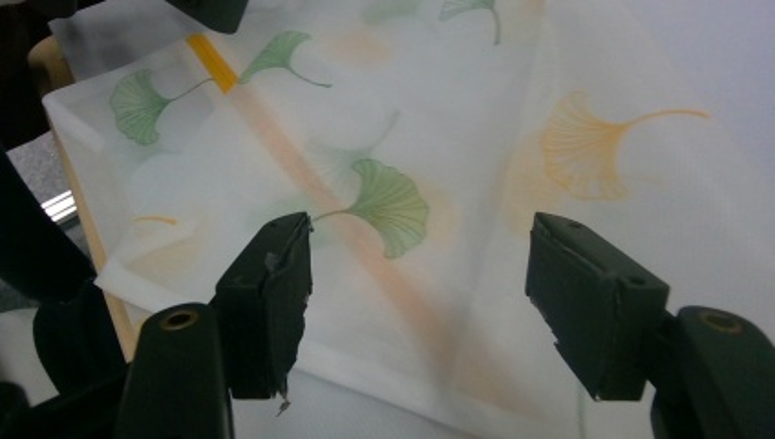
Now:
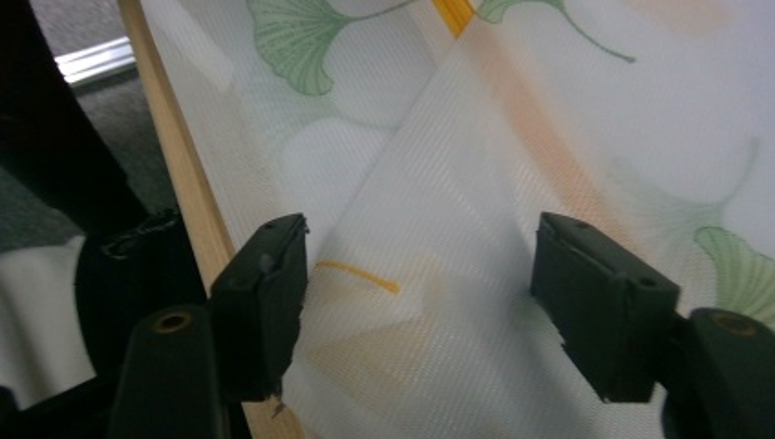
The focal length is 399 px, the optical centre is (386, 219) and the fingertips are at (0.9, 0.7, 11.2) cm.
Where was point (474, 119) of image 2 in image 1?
[232, 134]
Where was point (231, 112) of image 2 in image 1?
[102, 163]
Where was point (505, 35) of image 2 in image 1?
[254, 88]
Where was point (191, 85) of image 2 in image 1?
[80, 155]
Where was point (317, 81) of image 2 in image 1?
[151, 136]
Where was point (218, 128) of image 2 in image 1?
[94, 173]
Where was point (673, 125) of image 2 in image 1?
[349, 114]
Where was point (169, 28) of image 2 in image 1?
[68, 129]
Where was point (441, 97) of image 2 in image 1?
[215, 127]
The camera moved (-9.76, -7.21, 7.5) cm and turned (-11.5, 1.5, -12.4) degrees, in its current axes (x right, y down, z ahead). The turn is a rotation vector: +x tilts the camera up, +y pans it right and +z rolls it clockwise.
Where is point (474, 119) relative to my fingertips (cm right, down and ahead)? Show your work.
Same point in image 1: (232, 134)
Lens distortion: small
Without the rotation = (232, 134) rotated by (11.5, -1.5, 12.4) degrees = (241, 8)
Parallax in x = 241 - 474 = -233 px
Pixels from centre = 241 - 386 = -145 px
Depth = (focal length · move right - pixels from centre · move ahead) / parallax = (399 · (-9.76) - (-145) · 7.5) / (-233) = (-3894.24 - (-1087.5)) / (-233) = -2806.74 / (-233) = 12.0 cm
Right of the camera = (x - centre x) · depth / focal length = (474 - 386) · 12.0 / 399 = 2.6 cm
Down from the camera = (y - centre y) · depth / focal length = (119 - 219) · 12.0 / 399 = -3.0 cm
From the fingertips = (right, down, depth) - fingertips = (2.6, -3.0, 12.0) - (0.9, 0.7, 11.2) = (1.7, -3.7, 0.8) cm
If I closed now, would that point be between the fingertips? no
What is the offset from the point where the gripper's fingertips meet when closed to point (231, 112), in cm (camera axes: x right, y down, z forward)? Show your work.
Same point in image 1: (102, 163)
Lens distortion: small
Without the rotation = (102, 163) rotated by (11.5, -1.5, 12.4) degrees = (95, 8)
Parallax in x = 95 - 231 = -136 px
Pixels from centre = 95 - 386 = -291 px
Depth = (focal length · move right - pixels from centre · move ahead) / parallax = (399 · (-9.76) - (-291) · 7.5) / (-136) = (-3894.24 - (-2182.5)) / (-136) = -1711.74 / (-136) = 12.6 cm
Right of the camera = (x - centre x) · depth / focal length = (231 - 386) · 12.6 / 399 = -4.9 cm
Down from the camera = (y - centre y) · depth / focal length = (112 - 219) · 12.6 / 399 = -3.4 cm
From the fingertips = (right, down, depth) - fingertips = (-4.9, -3.4, 12.6) - (0.9, 0.7, 11.2) = (-5.8, -4.1, 1.4) cm
If I closed now, would that point be between the fingertips? no
